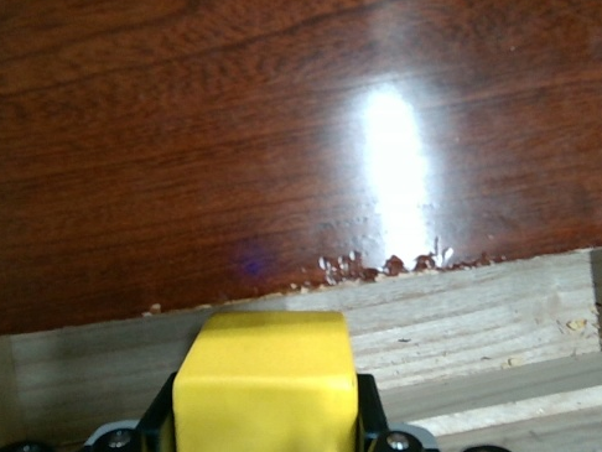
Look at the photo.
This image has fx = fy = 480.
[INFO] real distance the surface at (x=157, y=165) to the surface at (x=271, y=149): 0.037 metres.
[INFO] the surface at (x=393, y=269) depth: 0.156 metres.
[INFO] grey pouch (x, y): Not in the image.
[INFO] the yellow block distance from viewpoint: 0.131 metres.
